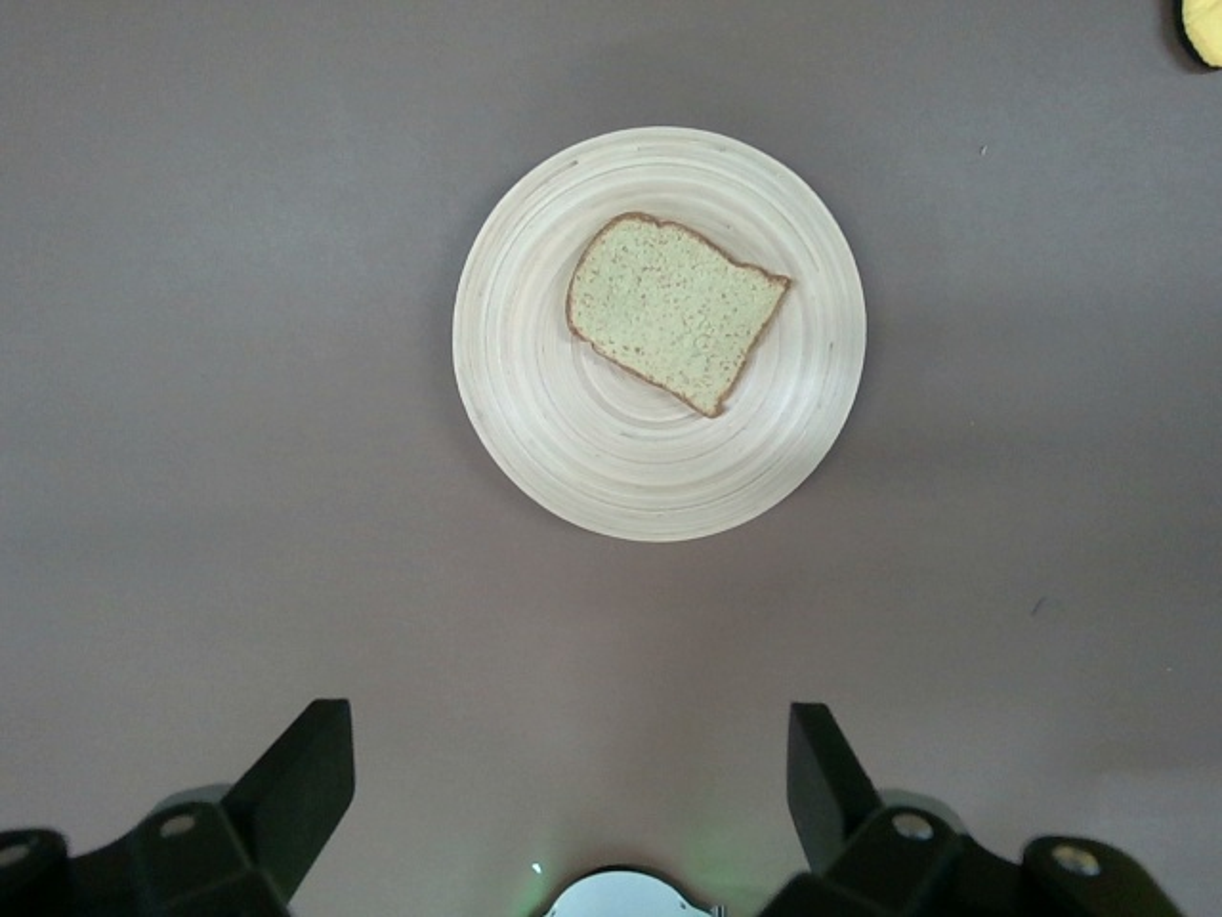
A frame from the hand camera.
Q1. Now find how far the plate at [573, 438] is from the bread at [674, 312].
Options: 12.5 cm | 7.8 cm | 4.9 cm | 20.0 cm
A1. 12.5 cm

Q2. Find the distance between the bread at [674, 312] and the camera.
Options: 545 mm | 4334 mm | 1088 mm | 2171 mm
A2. 545 mm

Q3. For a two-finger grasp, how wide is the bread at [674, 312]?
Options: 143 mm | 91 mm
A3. 143 mm

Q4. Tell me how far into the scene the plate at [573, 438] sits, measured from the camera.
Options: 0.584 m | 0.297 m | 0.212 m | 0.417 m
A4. 0.584 m

